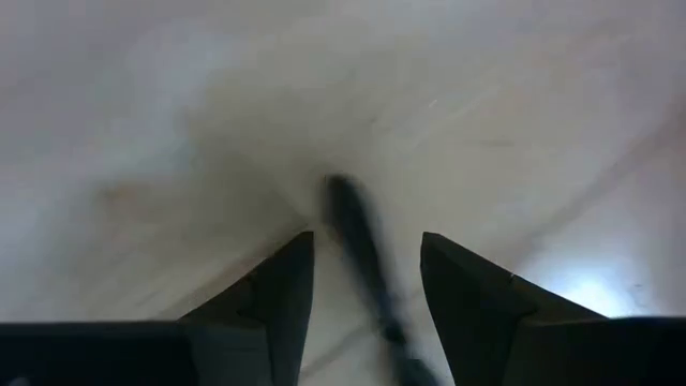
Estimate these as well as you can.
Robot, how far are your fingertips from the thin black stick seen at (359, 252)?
Roughly 7 millimetres.

